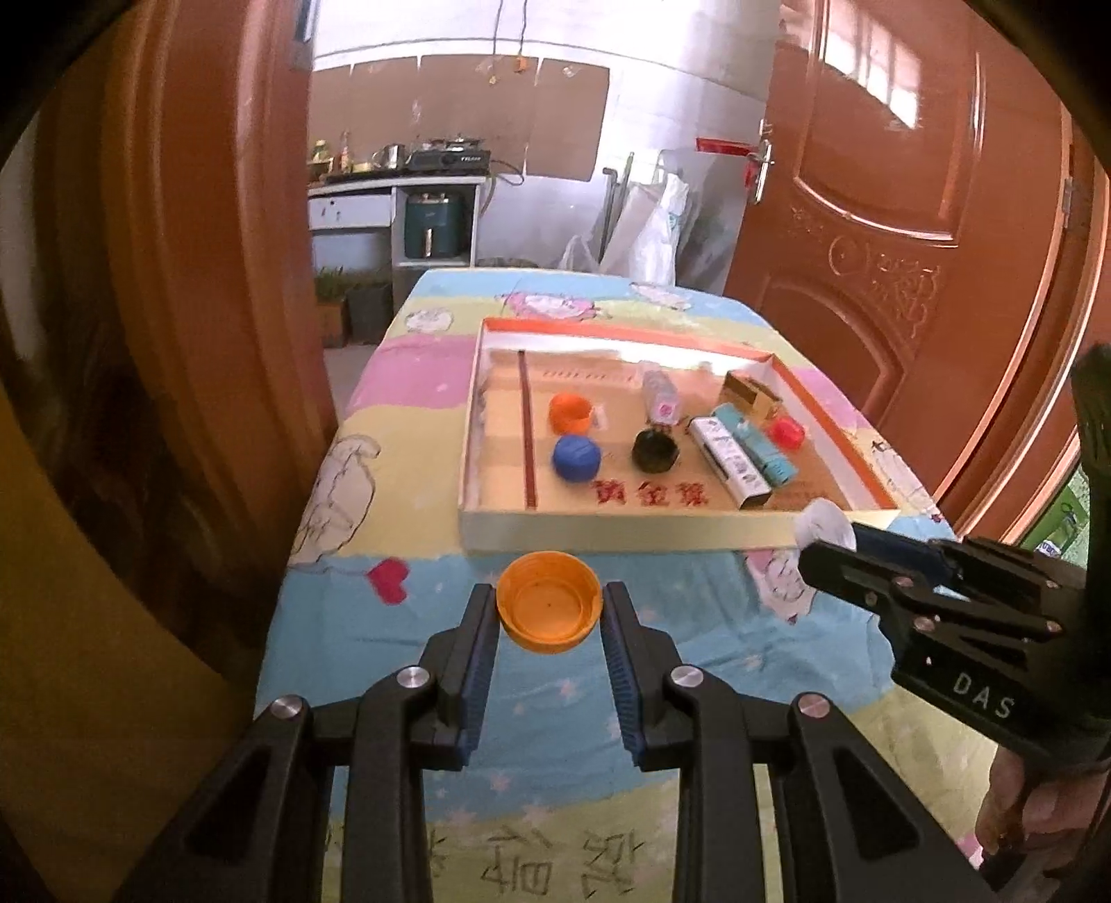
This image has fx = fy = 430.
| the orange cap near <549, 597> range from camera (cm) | 12.1 |
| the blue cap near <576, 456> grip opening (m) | 0.029 |
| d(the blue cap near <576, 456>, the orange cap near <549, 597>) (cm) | 14.1 |
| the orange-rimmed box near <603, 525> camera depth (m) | 0.205 |
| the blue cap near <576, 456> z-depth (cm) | 25.2 |
